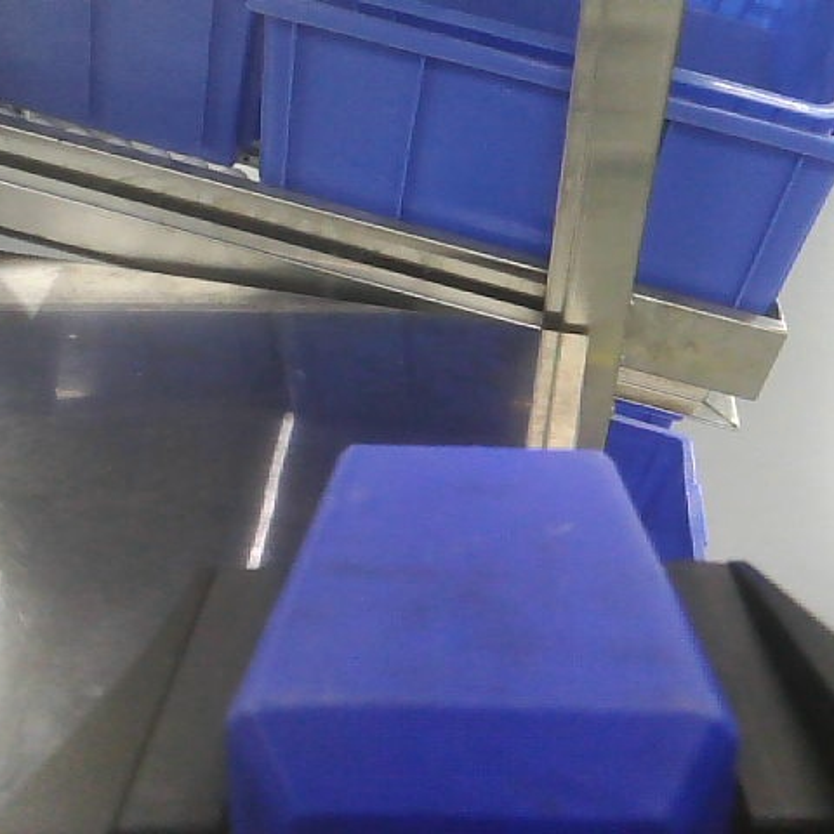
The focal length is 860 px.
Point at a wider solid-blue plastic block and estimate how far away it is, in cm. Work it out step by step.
Position in the image: (478, 661)
Edges: (263, 640), (694, 640)
Apparent size = 694 - 263 = 431 px
True size ≈ 3.9 cm
Depth = focal length × true size / apparent size = 860 × 3.9 / 431 = 7.8 cm
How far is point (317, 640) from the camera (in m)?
0.077
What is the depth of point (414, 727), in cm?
6.9
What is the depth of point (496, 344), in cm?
63.2
